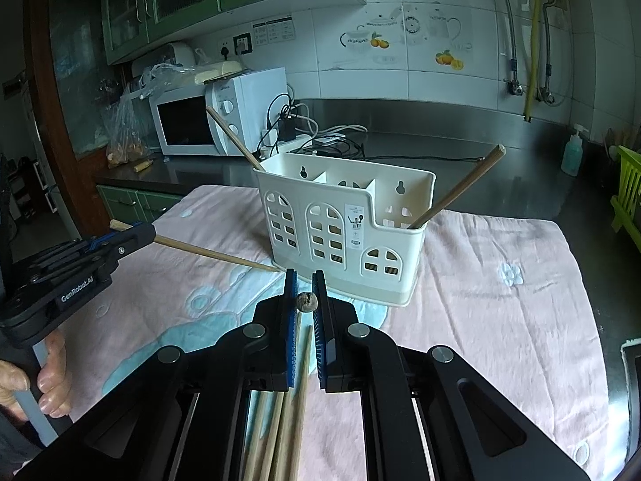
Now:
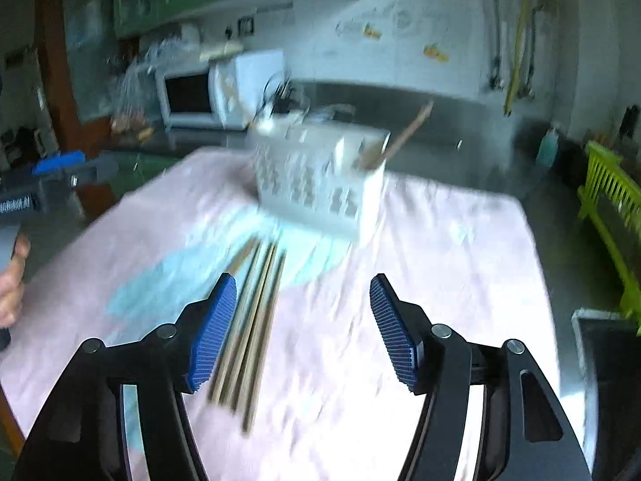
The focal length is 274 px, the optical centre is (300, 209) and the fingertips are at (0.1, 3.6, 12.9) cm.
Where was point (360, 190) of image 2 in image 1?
[404, 247]
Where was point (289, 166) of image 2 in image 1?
[309, 213]
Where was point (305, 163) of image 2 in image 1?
[330, 211]
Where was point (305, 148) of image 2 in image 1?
[328, 192]
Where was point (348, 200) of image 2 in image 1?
[388, 257]
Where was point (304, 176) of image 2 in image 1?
[331, 227]
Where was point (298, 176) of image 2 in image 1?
[322, 226]
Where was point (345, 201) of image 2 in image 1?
[385, 258]
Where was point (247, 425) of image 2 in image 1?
out of view
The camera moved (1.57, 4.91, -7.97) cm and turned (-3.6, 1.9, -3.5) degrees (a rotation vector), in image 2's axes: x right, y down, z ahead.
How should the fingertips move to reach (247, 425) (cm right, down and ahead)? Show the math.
Same point in image 1: out of view, so can't triangulate
Estimated depth ≈ 18.3 cm
Right of the camera ≈ -4.7 cm
Down from the camera ≈ 19.1 cm
Offset = (right, down, depth) − fingertips = (-4.7, 19.1, 18.3) − (0.1, 3.6, 12.9) = (-4.8, 15.5, 5.4) cm
Would the fingertips close on that exact spot? no
